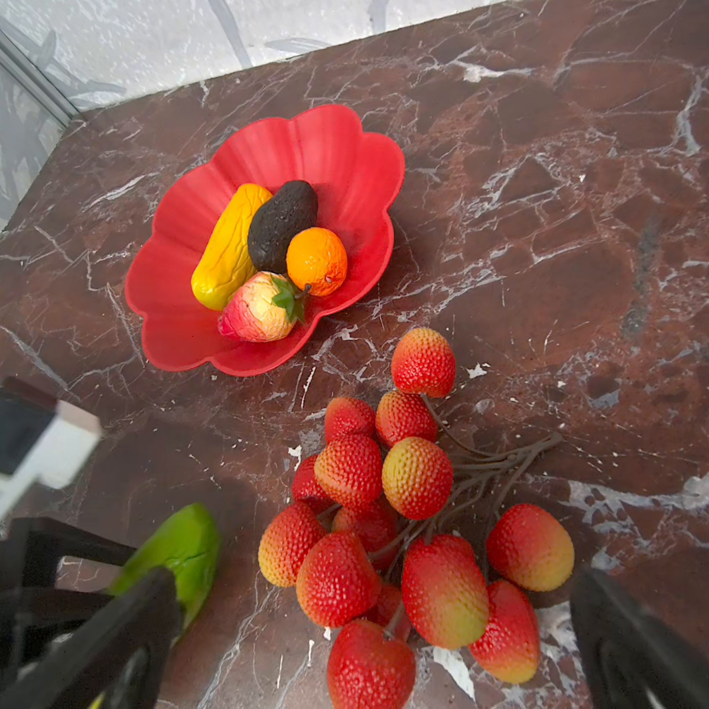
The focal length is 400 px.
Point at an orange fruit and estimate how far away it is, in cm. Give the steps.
Position in the image: (315, 257)
Opposite edges: (286, 262), (347, 262)
Size in the image = 347 − 286 = 61 px
True size ≈ 4.6 cm
Distance from the camera = focal length × true size ÷ size in the image = 400 × 4.6 ÷ 61 = 30.2 cm
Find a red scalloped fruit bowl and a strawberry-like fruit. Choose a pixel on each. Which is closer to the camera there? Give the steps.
Red scalloped fruit bowl: pixel (319, 149), depth ≈ 37.1 cm
Strawberry-like fruit: pixel (527, 542), depth ≈ 19.1 cm
Comparison: 19.1 < 37.1
Closer to the camera: strawberry-like fruit
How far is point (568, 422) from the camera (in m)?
0.240
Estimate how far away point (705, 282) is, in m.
0.247
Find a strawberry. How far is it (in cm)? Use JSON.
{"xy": [508, 648], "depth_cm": 17.8}
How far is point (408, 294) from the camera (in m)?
0.314
